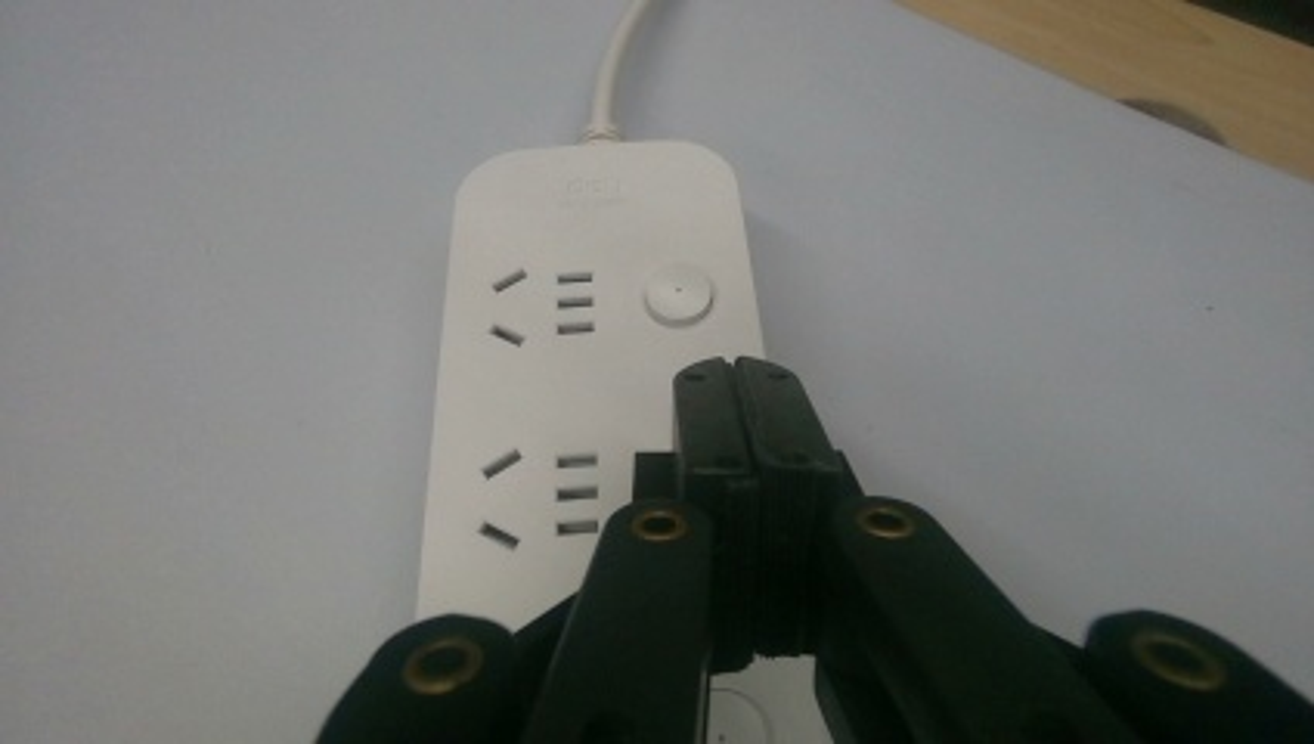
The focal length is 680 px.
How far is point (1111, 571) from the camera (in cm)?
14.8
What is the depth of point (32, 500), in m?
0.158
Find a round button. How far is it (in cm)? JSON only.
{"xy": [677, 296], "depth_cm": 14.3}
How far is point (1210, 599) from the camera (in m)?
0.145
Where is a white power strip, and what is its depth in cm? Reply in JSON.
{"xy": [599, 271], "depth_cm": 14.8}
